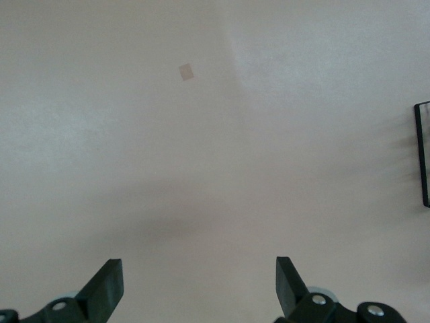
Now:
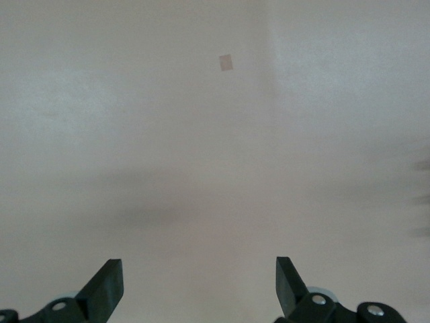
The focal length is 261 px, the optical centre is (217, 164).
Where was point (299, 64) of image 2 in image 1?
[258, 62]
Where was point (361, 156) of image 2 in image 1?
[335, 144]
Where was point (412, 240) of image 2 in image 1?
[401, 220]
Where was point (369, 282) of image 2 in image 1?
[364, 268]
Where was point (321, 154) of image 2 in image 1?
[294, 147]
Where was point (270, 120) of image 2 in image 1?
[238, 121]
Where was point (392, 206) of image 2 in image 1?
[375, 189]
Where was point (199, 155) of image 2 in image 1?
[175, 165]
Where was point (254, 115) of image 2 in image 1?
[222, 119]
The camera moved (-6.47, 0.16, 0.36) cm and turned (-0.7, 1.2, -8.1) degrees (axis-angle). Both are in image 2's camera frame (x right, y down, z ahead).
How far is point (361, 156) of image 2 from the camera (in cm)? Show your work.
In image 1: (335, 144)
Lens distortion: small
With the camera's turn undone = (335, 144) rotated by (0.7, -1.2, 8.1) degrees = (330, 157)
Disparity in x = 330 − 361 = -31 px
Pixels from centre = 330 − 217 = 113 px
Depth = (focal length × move right − pixels from centre × move ahead) / disparity = (261 × (-6.47) − 113 × 0.36) / (-31) = (-1688.67 − 40.68) / (-31) = -1729.35 / (-31) = 55.8 cm
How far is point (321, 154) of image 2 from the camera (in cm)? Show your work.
In image 1: (294, 147)
Lens distortion: small
With the camera's turn undone = (294, 147) rotated by (0.7, -1.2, 8.1) degrees = (290, 154)
Disparity in x = 290 − 321 = -31 px
Pixels from centre = 290 − 217 = 73 px
Depth = (focal length × move right − pixels from centre × move ahead) / disparity = (261 × (-6.47) − 73 × 0.36) / (-31) = (-1688.67 − 26.28) / (-31) = -1714.95 / (-31) = 55.3 cm
